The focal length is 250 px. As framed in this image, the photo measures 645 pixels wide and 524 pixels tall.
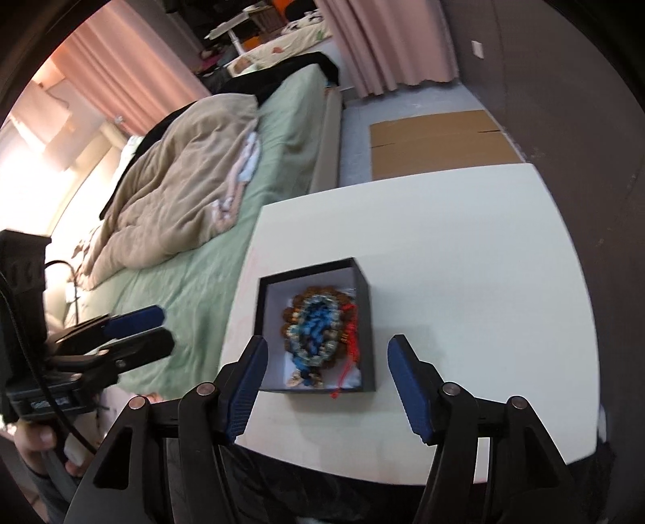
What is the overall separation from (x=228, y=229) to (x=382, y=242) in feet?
0.94

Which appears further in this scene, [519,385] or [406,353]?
[519,385]

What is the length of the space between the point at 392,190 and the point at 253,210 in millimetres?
258

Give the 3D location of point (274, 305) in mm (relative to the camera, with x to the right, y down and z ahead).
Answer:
(-56, 31, 266)

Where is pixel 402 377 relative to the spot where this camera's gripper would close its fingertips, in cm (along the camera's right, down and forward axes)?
(3.0, 0.4, -3.8)

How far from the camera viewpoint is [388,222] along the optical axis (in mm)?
293

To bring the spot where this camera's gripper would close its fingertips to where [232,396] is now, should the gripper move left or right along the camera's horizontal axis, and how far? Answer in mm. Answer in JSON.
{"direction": "left", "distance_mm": 33}

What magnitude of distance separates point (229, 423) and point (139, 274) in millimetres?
667

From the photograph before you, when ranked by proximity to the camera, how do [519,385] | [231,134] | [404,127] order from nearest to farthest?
[519,385], [231,134], [404,127]

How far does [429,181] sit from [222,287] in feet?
1.12

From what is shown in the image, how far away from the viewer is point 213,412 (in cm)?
6.6

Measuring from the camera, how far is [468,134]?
87.9 cm

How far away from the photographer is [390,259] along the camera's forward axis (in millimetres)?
270

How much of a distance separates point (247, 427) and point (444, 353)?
22.8cm

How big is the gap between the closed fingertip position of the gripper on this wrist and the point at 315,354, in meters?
0.09

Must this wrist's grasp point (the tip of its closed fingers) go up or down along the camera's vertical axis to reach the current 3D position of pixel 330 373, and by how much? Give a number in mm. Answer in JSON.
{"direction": "down", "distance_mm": 56}

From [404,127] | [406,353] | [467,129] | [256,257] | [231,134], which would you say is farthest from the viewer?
[404,127]

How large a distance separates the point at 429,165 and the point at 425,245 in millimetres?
824

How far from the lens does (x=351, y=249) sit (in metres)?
0.30

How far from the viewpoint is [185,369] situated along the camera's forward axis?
321 mm

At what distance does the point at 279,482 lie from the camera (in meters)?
0.29

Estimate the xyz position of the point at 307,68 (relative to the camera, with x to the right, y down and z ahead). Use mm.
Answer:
(-87, -985, 865)

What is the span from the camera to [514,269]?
201mm

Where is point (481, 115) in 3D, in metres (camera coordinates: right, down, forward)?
(0.812, -0.847, 0.901)

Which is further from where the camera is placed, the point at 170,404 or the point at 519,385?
the point at 519,385

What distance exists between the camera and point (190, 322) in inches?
14.14

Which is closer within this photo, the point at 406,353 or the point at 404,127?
the point at 406,353
